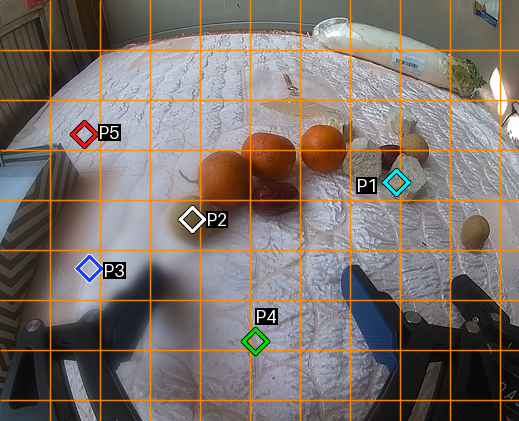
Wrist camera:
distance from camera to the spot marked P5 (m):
0.197
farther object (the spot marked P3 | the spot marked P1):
spot marked P1
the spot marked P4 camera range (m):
0.100
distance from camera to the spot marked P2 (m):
0.116
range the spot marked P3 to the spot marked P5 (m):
0.167
